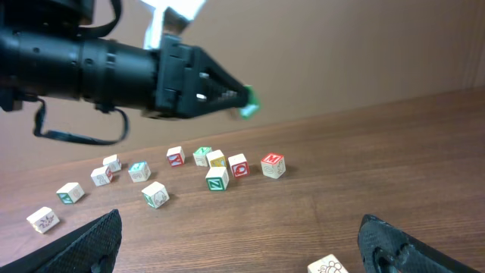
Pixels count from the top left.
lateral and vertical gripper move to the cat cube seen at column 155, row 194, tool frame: left 6 in, down 8 in
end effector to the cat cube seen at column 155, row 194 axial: 10 in
